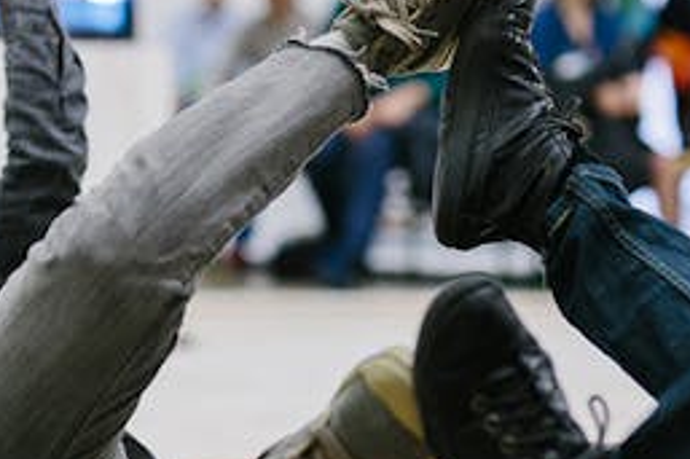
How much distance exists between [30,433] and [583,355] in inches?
139

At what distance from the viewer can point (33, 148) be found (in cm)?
202

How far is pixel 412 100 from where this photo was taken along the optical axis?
787 cm

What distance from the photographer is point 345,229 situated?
7.86m

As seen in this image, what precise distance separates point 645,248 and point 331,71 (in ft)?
1.04

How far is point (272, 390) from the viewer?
15.1 feet

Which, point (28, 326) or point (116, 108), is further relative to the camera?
point (116, 108)

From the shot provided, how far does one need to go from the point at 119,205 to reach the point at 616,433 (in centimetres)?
230

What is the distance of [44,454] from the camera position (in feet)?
5.83

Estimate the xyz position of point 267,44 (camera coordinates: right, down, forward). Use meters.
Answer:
(-0.30, -0.73, 8.33)

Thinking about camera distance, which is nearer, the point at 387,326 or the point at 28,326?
the point at 28,326

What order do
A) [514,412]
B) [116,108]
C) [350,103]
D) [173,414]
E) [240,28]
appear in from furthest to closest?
[240,28] → [116,108] → [173,414] → [350,103] → [514,412]

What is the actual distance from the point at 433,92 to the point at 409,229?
0.58 metres

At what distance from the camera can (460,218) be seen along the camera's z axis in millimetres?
2017

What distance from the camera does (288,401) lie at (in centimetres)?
443

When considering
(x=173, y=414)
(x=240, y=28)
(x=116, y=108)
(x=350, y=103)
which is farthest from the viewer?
(x=240, y=28)

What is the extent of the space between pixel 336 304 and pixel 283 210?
116 inches

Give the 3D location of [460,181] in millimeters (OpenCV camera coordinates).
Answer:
(109, -46, 2009)

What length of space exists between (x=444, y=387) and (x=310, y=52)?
44cm

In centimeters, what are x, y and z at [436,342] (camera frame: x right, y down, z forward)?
(7, 8, 154)

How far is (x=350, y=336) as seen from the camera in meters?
5.75

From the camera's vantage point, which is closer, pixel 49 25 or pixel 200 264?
pixel 200 264

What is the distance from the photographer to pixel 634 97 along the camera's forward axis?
24.4 feet
